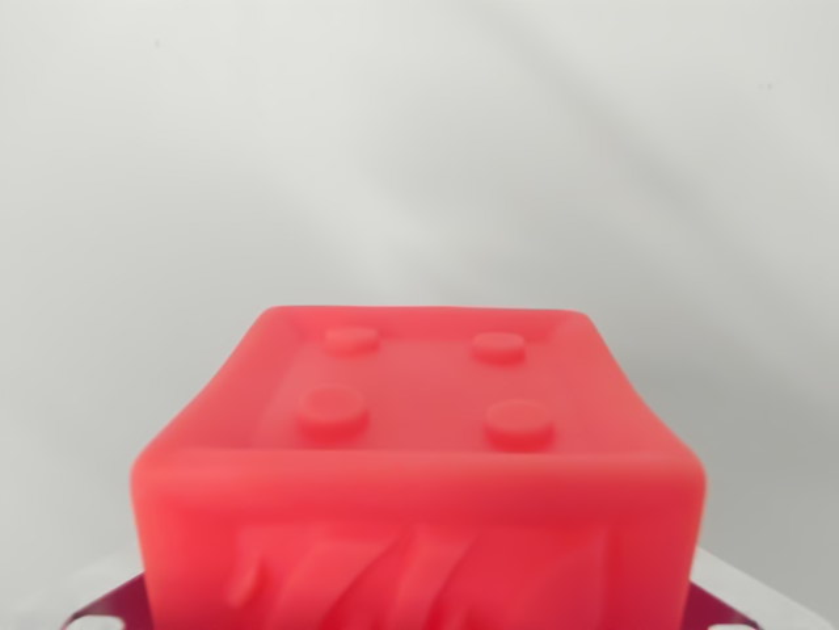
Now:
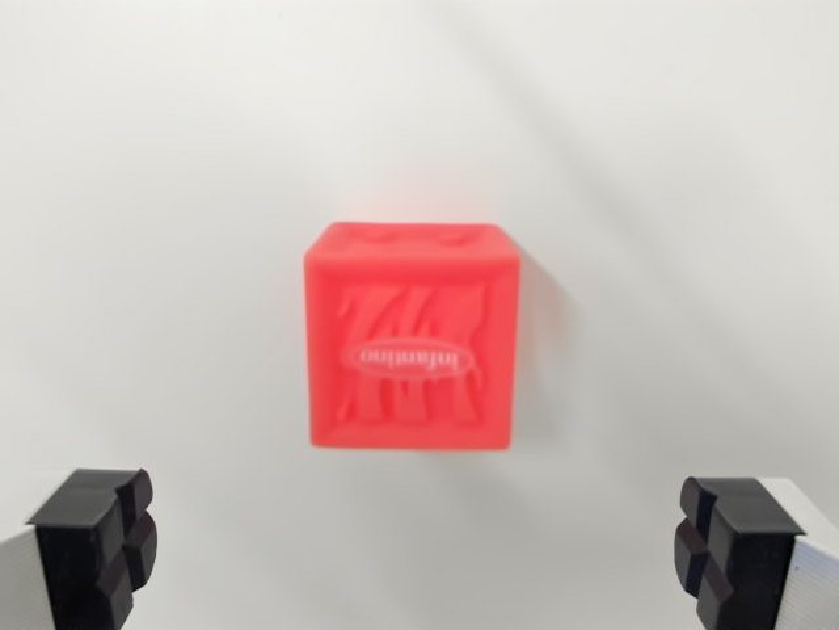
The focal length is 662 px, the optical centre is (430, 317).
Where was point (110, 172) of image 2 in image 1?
[162, 336]
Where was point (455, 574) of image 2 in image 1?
out of view
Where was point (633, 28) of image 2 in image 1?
[660, 147]
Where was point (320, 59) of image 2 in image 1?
[354, 211]
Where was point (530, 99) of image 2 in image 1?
[563, 225]
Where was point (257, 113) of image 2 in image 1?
[297, 267]
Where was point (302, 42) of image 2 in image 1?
[335, 198]
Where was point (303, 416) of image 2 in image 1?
hidden
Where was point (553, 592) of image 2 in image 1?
out of view
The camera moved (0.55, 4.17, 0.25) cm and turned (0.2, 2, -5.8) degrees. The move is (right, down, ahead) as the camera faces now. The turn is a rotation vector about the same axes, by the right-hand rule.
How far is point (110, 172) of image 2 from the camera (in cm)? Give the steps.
Same point in image 1: (162, 336)
Lens distortion: small
Without the rotation = (162, 336) rotated by (-0.2, -2, 5.8) degrees = (134, 310)
Disparity in y = 310 − 172 = 138 px
Pixels from centre = 310 − 317 = -7 px
Depth = (focal length × move down − pixels from centre × move ahead) ÷ disparity = (662 × 4.17 − (-7) × 0.25) ÷ 138 = (2760.54 − (-1.75)) ÷ 138 = 2762.29 ÷ 138 = 20.0 cm
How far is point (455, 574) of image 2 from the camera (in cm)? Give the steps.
Same point in image 1: out of view, so can't triangulate
Estimated depth ≈ 24.4 cm
